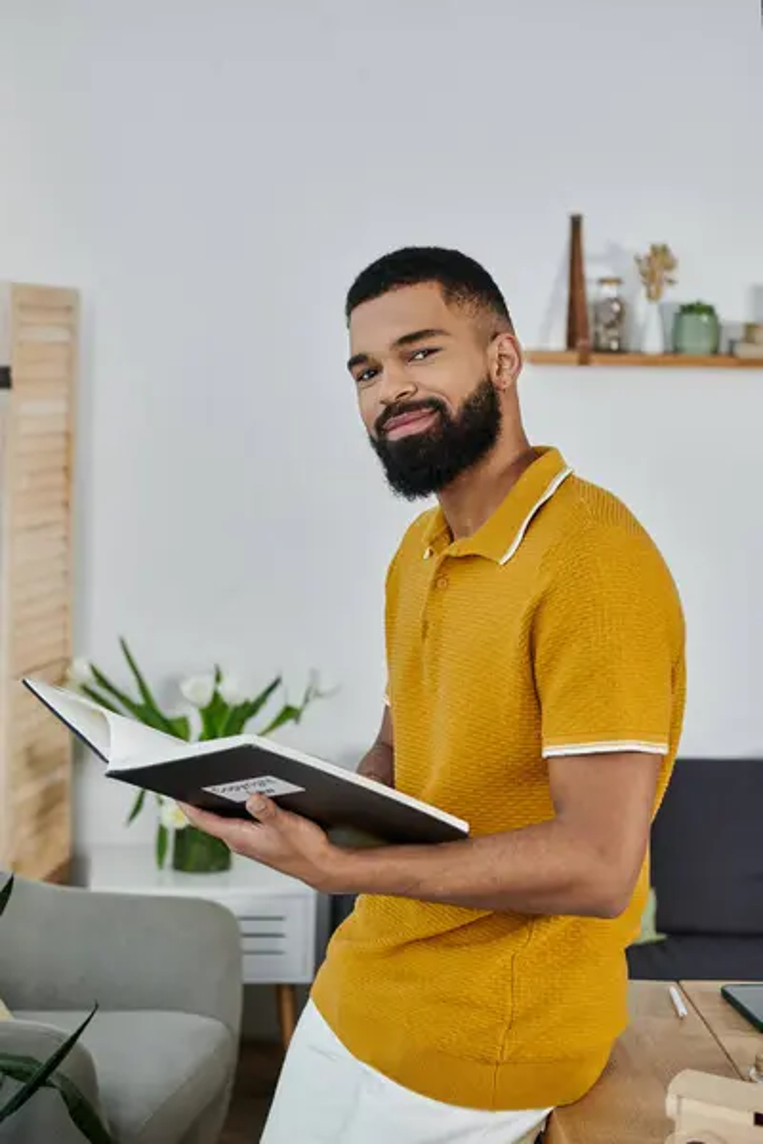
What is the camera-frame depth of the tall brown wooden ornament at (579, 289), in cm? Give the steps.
Edge pixels: (570, 216), (580, 364)
True span across the line of sight ~ 34.0 cm
Span in the image = sqrt((580 - 570)**2 + (364 - 216)**2) = 148 px
Focal length ~ 1750 px
Depth = focal length * true span / span in the image = 1750 * 34.0 / 148 = 402.0 cm
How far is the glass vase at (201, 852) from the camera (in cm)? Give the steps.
Edge pixels: (172, 851), (230, 851)
True span across the line of sight ~ 12.6 cm
Span in the image = 230 - 172 = 58 px
Depth = focal length * true span / span in the image = 1750 * 12.6 / 58 = 380.2 cm
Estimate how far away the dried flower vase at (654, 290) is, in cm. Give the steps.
Edge pixels: (655, 244), (661, 354)
True span across the line of sight ~ 25.5 cm
Span in the image = sqrt((661 - 655)**2 + (354 - 244)**2) = 110 px
Depth = focal length * true span / span in the image = 1750 * 25.5 / 110 = 405.7 cm
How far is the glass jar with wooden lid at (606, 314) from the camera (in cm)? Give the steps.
Edge pixels: (610, 276), (608, 352)
True span across the line of sight ~ 17.5 cm
Span in the image = sqrt((610 - 608)**2 + (352 - 276)**2) = 76 px
Depth = focal length * true span / span in the image = 1750 * 17.5 / 76 = 403.0 cm
